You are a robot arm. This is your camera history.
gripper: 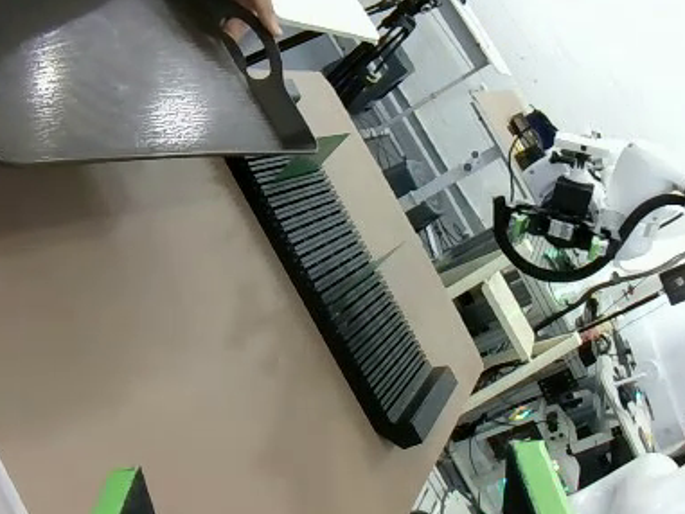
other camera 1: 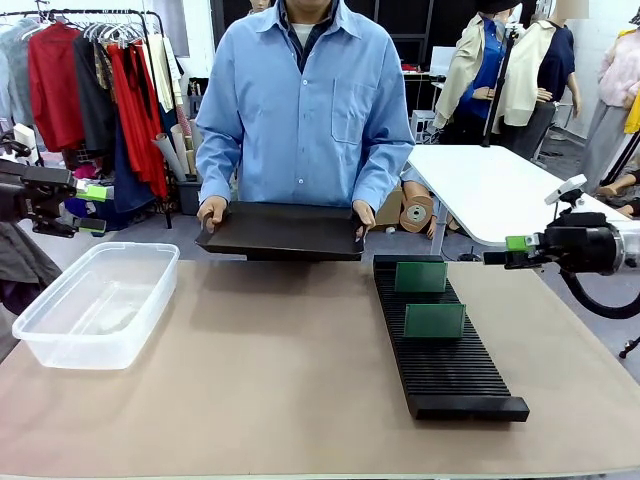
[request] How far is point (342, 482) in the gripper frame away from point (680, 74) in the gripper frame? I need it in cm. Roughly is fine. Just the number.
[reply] 326
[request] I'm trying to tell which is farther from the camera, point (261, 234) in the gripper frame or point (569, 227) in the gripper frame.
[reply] point (569, 227) in the gripper frame
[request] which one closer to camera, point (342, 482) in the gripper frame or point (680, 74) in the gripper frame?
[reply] point (342, 482) in the gripper frame
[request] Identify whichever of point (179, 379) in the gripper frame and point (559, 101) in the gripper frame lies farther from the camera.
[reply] point (559, 101) in the gripper frame
